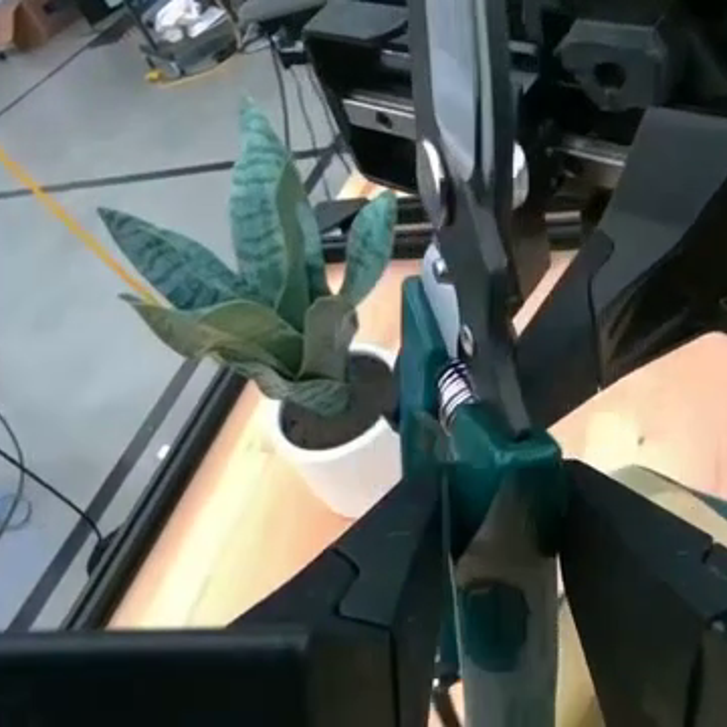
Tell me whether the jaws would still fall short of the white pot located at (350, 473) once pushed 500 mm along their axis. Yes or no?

no

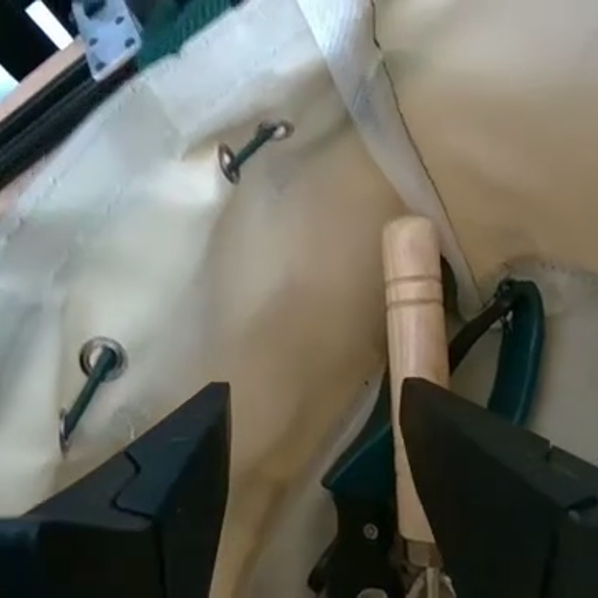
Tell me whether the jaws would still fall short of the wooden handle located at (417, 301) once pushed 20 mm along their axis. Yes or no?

yes

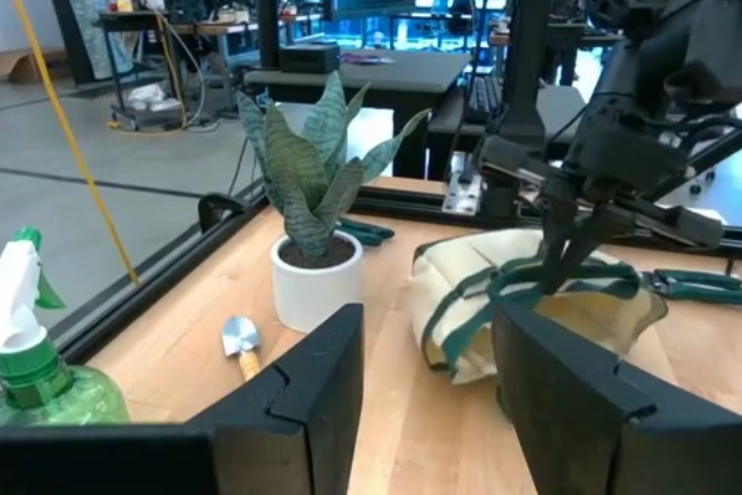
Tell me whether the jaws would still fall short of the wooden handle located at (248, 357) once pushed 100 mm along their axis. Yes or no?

yes

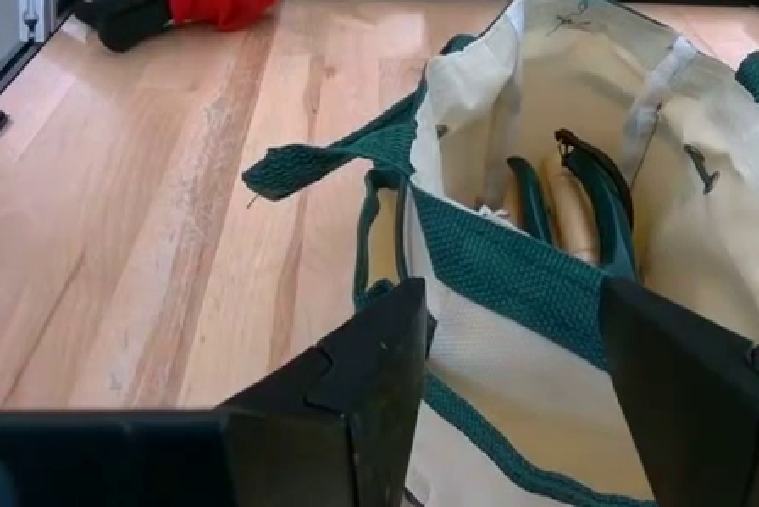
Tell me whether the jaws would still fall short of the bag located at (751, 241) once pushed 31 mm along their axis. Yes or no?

yes

